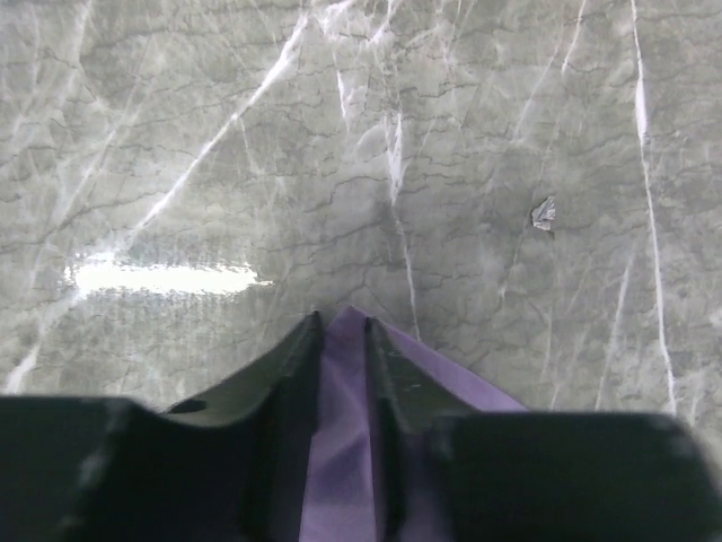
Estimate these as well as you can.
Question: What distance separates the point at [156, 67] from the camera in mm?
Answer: 146

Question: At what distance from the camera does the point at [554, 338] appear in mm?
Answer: 167

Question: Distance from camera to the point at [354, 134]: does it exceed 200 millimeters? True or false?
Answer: False

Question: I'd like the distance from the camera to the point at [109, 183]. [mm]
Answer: 145

